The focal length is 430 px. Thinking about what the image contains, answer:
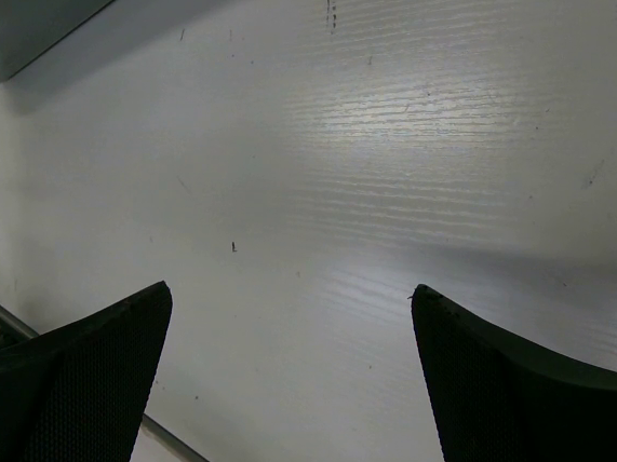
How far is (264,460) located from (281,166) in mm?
221

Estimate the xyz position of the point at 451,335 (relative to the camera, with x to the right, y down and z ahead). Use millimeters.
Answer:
(36, 27, 108)

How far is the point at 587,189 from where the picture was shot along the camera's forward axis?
0.496 ft

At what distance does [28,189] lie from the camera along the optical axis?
52.3cm

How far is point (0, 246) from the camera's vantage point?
2.170ft

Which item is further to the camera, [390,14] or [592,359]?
[390,14]

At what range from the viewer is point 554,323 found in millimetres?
166

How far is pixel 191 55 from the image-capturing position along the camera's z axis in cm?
27.3

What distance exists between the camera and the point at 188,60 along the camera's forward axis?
0.904ft

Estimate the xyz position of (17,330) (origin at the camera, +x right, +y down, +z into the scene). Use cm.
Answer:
(-46.0, 15.8, 65.9)

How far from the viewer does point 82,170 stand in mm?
412

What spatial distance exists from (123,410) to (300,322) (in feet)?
0.507

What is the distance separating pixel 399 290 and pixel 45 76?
1.359ft

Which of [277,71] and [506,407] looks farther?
[277,71]

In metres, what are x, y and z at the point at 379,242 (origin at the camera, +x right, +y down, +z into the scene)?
(0.035, 0.006, 0.211)

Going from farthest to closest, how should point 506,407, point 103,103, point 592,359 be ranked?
point 103,103 → point 592,359 → point 506,407

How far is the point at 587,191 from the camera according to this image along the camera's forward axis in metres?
0.151

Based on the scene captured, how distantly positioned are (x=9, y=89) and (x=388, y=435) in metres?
0.548

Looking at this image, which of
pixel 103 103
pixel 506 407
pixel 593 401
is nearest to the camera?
pixel 593 401

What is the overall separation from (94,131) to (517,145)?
35.1 cm

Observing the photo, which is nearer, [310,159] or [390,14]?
[390,14]

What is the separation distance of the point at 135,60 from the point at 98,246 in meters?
0.196

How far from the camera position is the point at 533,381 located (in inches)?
2.71
